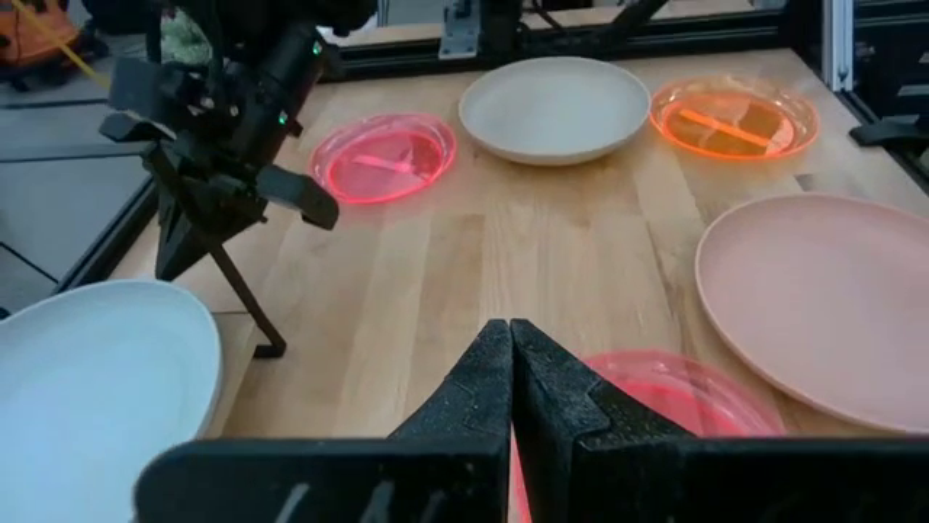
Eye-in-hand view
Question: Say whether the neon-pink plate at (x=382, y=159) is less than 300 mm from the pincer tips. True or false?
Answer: False

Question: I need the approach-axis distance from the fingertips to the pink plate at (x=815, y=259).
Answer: Roughly 232 mm

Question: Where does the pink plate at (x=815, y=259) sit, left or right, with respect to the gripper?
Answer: Right

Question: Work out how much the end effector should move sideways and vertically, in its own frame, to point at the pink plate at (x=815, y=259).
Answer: Right: 248 mm, down: 58 mm

